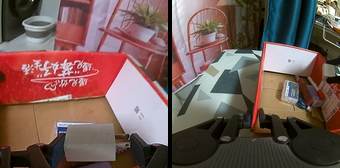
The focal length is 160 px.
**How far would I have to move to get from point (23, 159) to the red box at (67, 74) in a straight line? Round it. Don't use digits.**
Twenty-five centimetres.

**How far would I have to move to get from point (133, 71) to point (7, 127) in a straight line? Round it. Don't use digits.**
Twenty-seven centimetres.

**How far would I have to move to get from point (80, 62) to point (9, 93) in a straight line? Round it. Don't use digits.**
Fifteen centimetres.

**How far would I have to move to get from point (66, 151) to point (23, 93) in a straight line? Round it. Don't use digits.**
Twenty-three centimetres.

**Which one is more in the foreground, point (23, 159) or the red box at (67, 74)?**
Point (23, 159).

